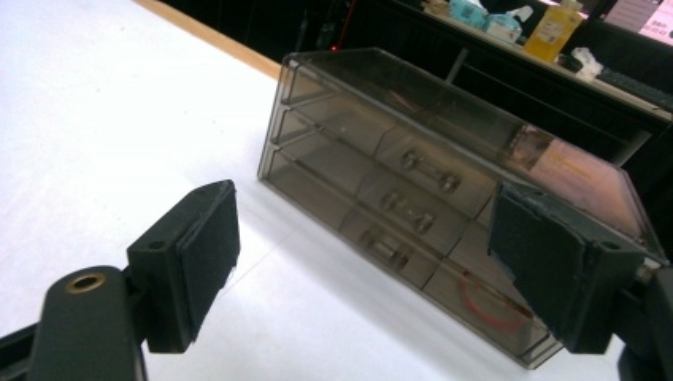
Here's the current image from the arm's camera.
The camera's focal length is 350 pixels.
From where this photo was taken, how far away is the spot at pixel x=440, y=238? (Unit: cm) 21.5 cm
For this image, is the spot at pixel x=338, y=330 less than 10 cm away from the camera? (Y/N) N
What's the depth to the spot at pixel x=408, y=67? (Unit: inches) 12.2 in
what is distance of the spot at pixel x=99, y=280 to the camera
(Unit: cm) 6.2 cm
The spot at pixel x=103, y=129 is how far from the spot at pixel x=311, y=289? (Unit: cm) 20.9 cm
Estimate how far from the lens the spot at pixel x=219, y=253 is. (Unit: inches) 3.4 in
